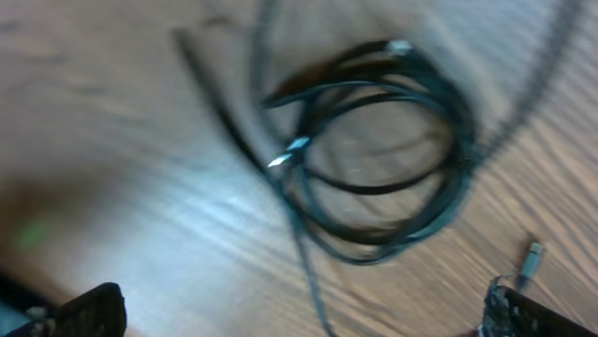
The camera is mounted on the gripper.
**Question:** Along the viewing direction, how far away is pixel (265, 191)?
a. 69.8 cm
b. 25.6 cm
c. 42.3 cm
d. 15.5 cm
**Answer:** b. 25.6 cm

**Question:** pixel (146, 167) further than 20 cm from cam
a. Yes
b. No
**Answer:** a. Yes

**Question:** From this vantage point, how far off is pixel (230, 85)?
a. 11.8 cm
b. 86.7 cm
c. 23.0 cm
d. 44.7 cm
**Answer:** c. 23.0 cm

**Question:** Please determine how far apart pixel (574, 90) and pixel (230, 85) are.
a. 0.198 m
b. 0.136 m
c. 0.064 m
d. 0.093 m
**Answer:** a. 0.198 m

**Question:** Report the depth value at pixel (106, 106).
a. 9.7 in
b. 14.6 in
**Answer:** a. 9.7 in

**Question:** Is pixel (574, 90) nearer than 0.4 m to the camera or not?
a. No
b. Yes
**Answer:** b. Yes

